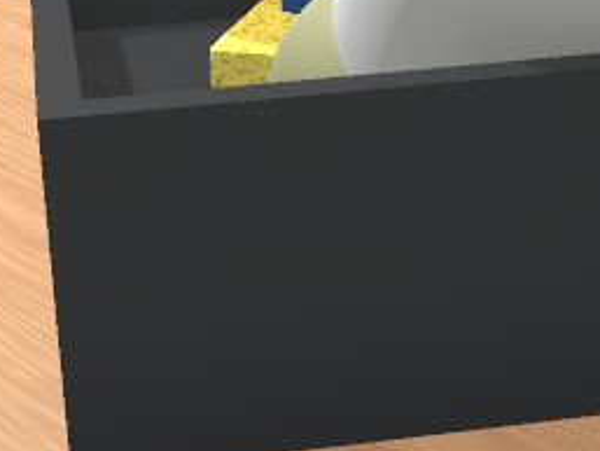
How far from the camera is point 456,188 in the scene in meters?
0.266

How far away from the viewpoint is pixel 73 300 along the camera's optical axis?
0.855 feet

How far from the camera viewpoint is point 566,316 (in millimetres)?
283

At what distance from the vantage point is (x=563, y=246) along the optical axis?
276mm

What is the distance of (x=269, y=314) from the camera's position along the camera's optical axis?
27.0 cm

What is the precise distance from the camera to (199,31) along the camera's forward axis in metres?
0.532

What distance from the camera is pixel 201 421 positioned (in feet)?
0.908

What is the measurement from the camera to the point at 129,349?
267mm

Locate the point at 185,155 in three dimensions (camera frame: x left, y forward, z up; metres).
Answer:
(0.021, 0.253, 0.013)

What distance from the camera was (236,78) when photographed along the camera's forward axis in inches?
16.99
